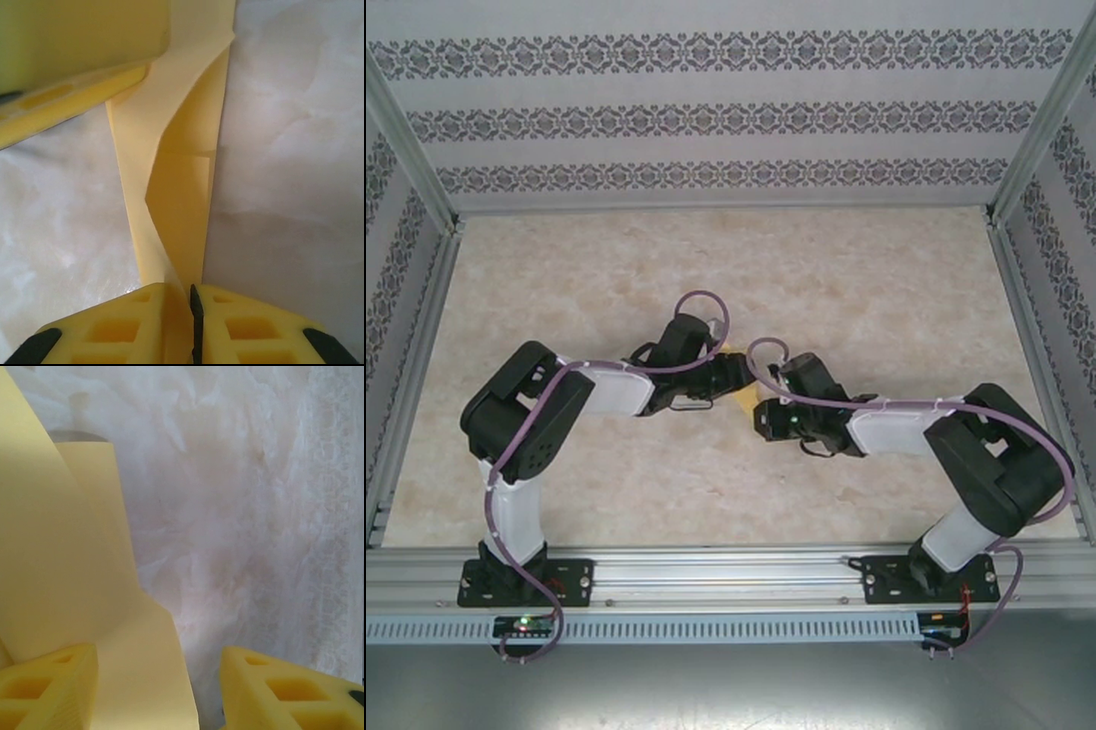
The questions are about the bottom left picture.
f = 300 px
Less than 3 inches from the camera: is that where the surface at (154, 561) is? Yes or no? no
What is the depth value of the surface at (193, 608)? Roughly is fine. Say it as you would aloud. six inches
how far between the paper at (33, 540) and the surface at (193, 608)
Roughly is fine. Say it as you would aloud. three inches
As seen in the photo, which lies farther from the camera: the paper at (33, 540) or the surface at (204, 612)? the surface at (204, 612)
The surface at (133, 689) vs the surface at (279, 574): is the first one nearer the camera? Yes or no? yes
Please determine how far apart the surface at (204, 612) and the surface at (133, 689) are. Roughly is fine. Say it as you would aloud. two inches
